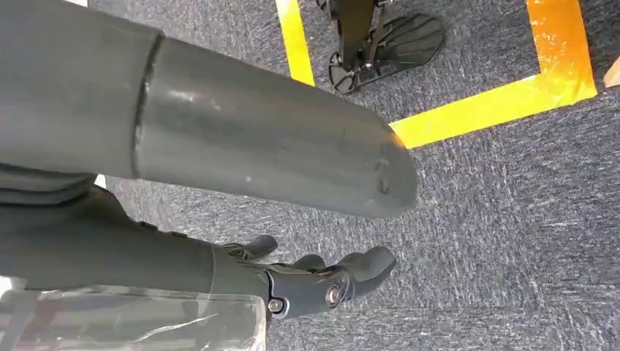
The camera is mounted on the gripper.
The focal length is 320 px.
farther one between the spot at pixel (510, 281) and the spot at pixel (352, 66): the spot at pixel (352, 66)
the spot at pixel (488, 260) distance to camera: 54.0 cm
distance from the spot at pixel (488, 260) to the spot at pixel (392, 293): 19.4 cm
the spot at pixel (433, 237) z distance from camera: 58.8 cm
the spot at pixel (392, 293) distance from viewpoint: 63.6 cm
